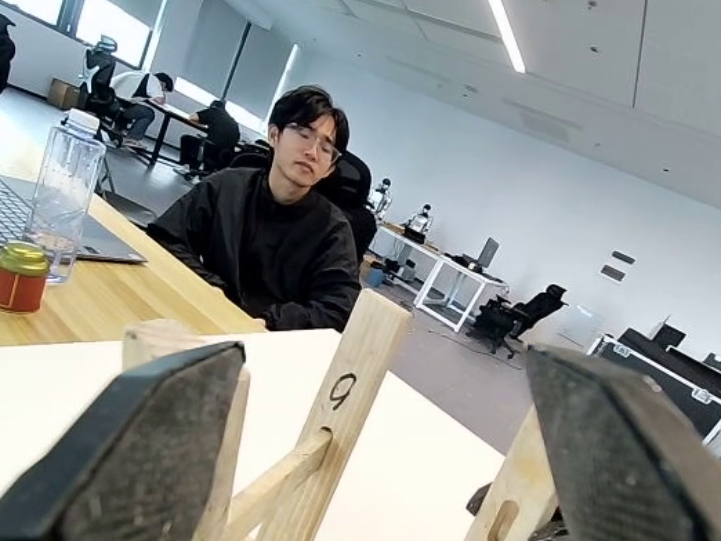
Compute the depth of pixel <258, 221> in camera coordinates.
Options: 111.9 centimetres | 199.5 centimetres
Answer:
111.9 centimetres
Distance of pixel <183, 293> from the lens?
Options: 71.0 centimetres | 38.4 centimetres | 131.5 centimetres | 243.4 centimetres
Answer:
71.0 centimetres
I need the depth offset of pixel <333, 152> relative to pixel <13, 464>, please.
Options: 160.4 centimetres | 79.5 centimetres
Answer:
79.5 centimetres
Depth to pixel <165, 480>, please.
Options: 6.3 centimetres | 27.5 centimetres | 13.1 centimetres
Answer:
6.3 centimetres
What's the camera's distance to pixel <231, 323>?
Options: 69.3 centimetres | 138.7 centimetres
Answer:
69.3 centimetres
